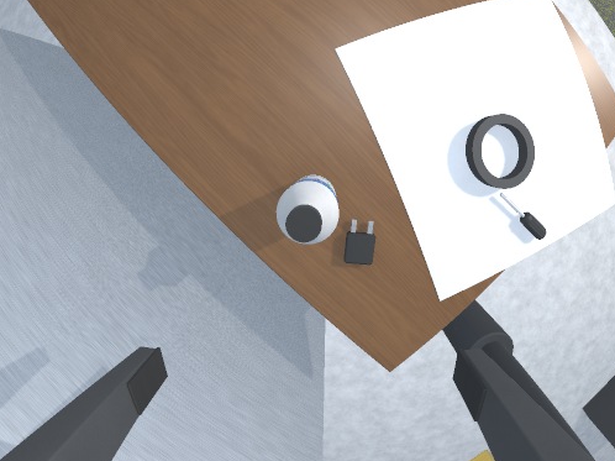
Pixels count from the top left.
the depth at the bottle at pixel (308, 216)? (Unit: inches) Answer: 10.7 in
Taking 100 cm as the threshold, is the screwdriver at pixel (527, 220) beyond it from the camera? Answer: no
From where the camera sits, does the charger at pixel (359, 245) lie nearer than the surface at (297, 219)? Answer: no
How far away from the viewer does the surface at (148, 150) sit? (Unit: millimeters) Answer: 848 mm
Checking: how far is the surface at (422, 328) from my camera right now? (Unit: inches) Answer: 18.6 in
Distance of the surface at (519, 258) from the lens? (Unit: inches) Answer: 17.2 in
